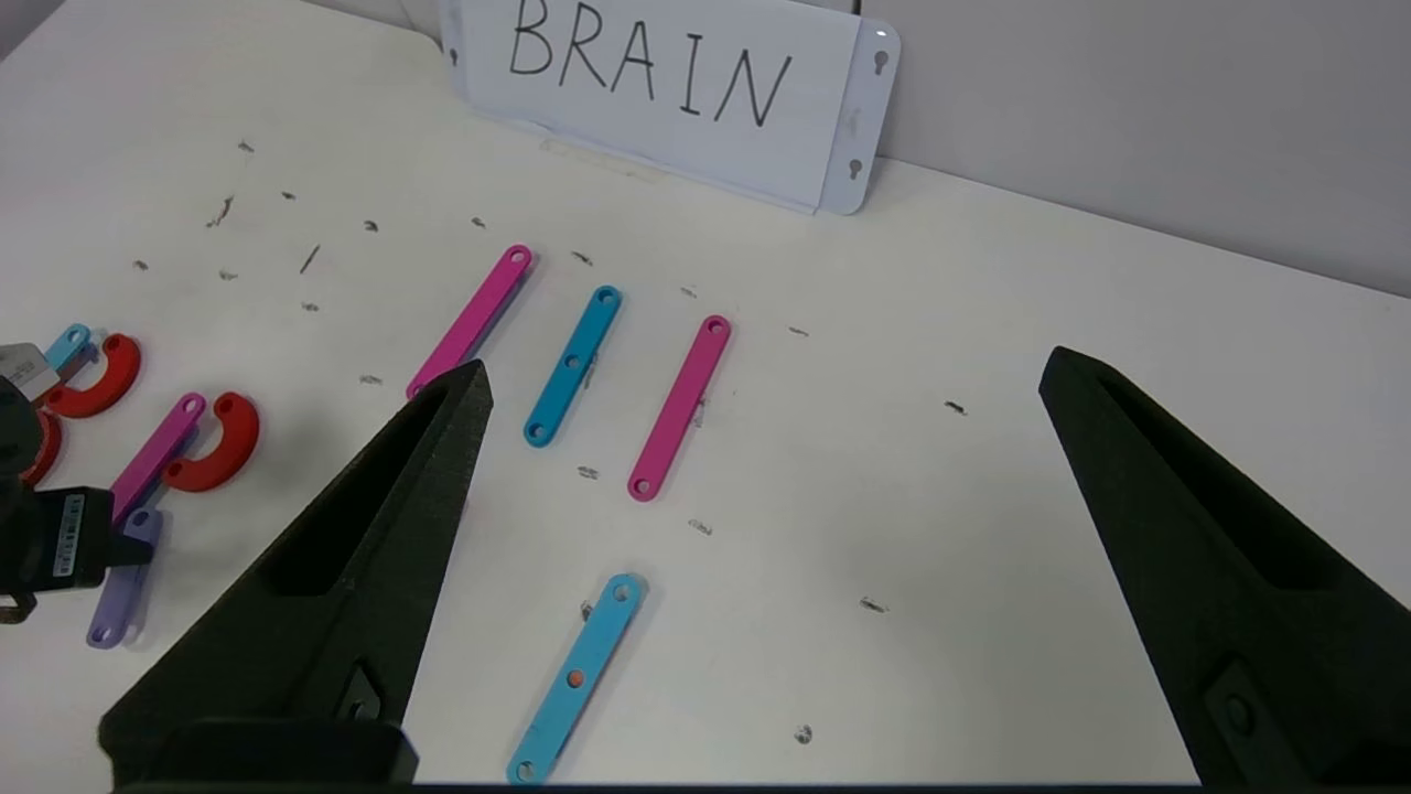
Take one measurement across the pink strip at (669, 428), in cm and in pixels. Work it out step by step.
Physical span: about 12.9 cm
Endpoints: (637, 500), (721, 317)
Span in the image = sqrt((721 - 637)^2 + (500 - 317)^2) = 201 px
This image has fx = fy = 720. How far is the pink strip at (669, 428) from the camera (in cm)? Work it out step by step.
Distance from the camera = focal length * physical span / span in the image = 720 * 12.9 / 201 = 46.2 cm
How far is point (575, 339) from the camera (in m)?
0.467
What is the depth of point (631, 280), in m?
0.490
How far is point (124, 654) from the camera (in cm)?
42.1
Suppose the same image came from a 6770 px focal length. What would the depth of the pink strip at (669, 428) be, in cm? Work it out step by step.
Distance from the camera = focal length * physical span / span in the image = 6770 * 12.9 / 201 = 434.5 cm
